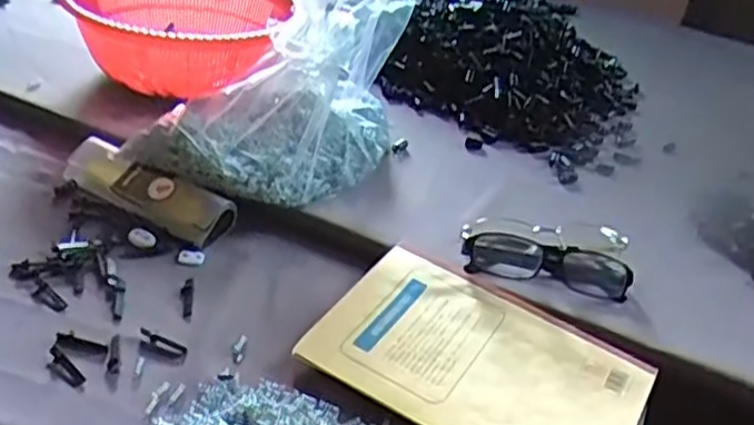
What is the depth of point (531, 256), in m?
0.566
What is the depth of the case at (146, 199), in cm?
60.9
